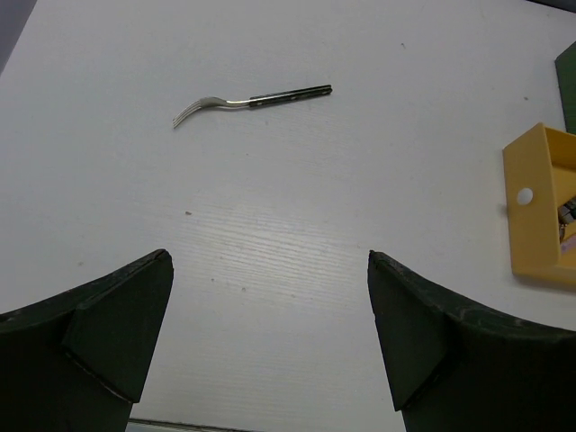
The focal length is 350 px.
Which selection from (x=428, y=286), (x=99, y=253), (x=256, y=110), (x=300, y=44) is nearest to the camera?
(x=428, y=286)

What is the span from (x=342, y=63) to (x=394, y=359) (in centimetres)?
47.4

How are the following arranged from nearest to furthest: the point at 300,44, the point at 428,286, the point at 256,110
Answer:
1. the point at 428,286
2. the point at 256,110
3. the point at 300,44

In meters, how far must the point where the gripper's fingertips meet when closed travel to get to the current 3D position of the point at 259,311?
0.243

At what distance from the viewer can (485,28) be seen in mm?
571

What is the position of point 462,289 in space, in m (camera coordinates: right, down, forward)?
(0.216, 0.084, 0.420)

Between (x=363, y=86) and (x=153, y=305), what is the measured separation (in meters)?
0.455

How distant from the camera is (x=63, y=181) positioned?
39.0 cm

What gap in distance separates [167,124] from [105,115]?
74 millimetres

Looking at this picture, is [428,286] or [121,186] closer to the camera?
[428,286]

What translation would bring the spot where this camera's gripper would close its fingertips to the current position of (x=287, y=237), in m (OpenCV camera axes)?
(0.013, 0.004, 0.258)

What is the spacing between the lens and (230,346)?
362mm

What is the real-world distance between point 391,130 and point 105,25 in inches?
16.00

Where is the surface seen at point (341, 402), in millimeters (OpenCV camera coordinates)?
(62, 189, 361)

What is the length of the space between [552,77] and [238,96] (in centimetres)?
50.3

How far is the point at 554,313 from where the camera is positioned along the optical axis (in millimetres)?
428

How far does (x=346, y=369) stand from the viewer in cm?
37.2

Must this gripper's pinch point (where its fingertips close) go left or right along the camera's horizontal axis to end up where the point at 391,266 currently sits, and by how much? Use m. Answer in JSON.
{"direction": "right", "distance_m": 0.043}

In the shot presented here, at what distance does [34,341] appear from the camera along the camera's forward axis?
68 mm

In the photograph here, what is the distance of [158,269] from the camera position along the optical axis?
0.439ft

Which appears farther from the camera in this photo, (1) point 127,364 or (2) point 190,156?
(2) point 190,156

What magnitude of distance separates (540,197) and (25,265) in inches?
22.70

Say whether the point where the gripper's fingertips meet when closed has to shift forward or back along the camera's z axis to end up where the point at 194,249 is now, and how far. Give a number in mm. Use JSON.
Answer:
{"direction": "forward", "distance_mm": 238}

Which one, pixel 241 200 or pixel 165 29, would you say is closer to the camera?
pixel 241 200

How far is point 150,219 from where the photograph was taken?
15.38 inches

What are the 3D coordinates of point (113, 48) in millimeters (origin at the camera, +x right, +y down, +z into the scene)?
(-217, -222, 453)

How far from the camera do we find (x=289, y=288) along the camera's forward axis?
39.0cm
